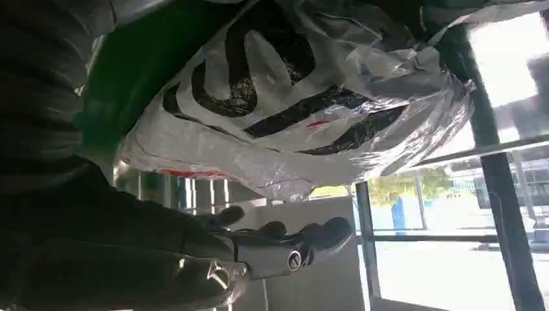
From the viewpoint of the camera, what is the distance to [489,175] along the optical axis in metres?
2.43

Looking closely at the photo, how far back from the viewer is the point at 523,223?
2.30m
